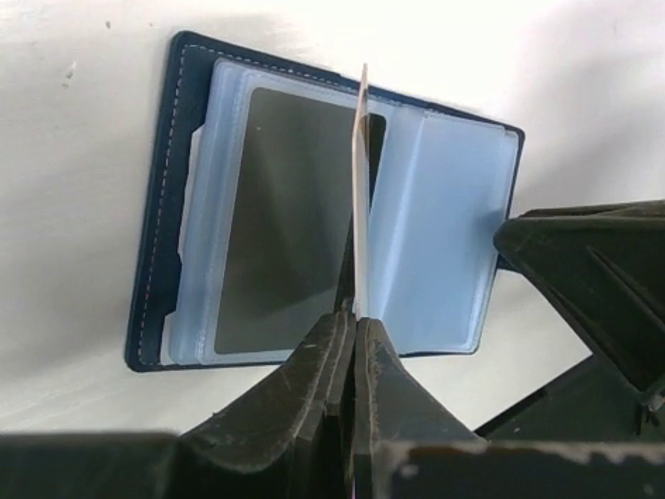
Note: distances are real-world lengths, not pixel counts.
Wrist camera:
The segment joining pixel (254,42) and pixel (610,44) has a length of 19.6 cm.
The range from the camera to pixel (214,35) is 18.6 cm.
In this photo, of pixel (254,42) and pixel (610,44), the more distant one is pixel (610,44).
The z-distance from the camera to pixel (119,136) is 17.7 cm.
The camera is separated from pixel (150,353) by 19.5 cm.
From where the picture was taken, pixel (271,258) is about 20.4 cm away.
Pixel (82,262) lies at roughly 18.0 cm from the camera.
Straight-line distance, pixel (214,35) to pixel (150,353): 9.9 cm.
